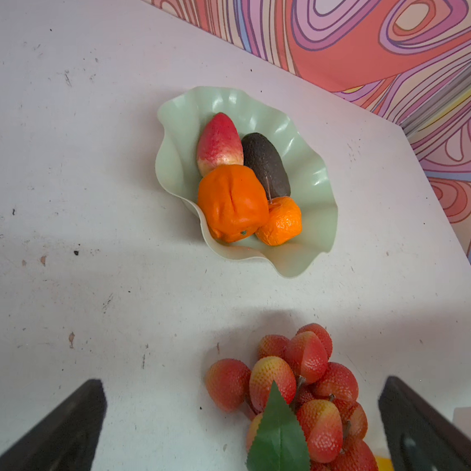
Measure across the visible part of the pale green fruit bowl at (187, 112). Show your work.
Actual size ≈ 21.5 cm
Edges: (181, 95), (312, 262)
Size in pixels = √((312 - 181)² + (262 - 95)²) = 212 px
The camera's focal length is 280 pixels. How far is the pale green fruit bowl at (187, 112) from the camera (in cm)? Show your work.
Distance from the camera = focal length × actual size / size in pixels = 280 × 21.5 / 212 = 28.4 cm
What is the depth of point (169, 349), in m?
0.243
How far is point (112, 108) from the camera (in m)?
0.321
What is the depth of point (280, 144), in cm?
38.9
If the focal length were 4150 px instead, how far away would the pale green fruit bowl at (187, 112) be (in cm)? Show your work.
Distance from the camera = focal length × actual size / size in pixels = 4150 × 21.5 / 212 = 420.9 cm
